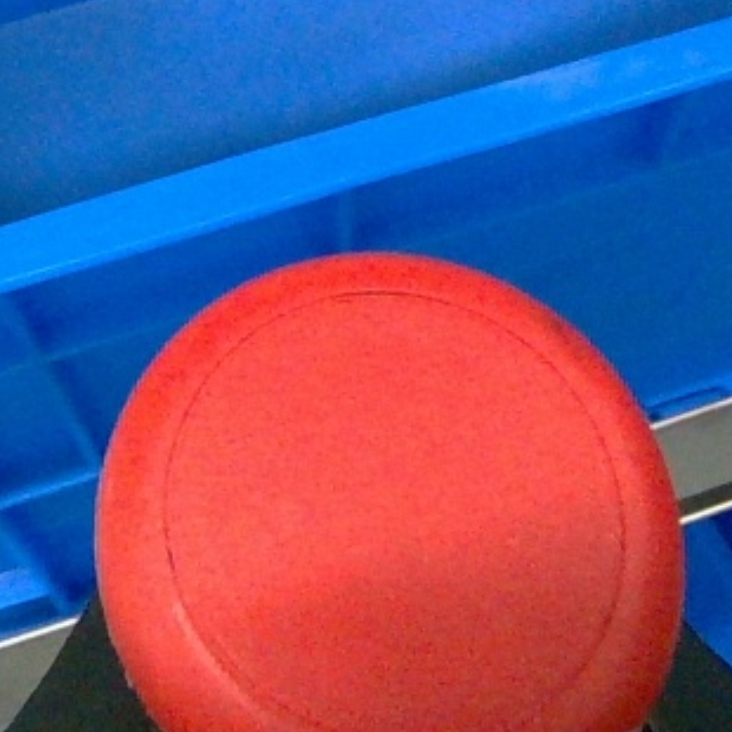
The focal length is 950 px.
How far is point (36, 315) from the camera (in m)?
0.170
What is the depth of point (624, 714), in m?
0.059
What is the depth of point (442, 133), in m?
0.164
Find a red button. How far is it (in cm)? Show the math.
Pixel: (393, 532)
Endpoints: (95, 531), (681, 531)
Span in the image = 681 - 95 = 586 px
Physical span ≈ 4.0 cm
Depth = focal length · physical span / span in the image = 950 · 4.0 / 586 = 6.5 cm
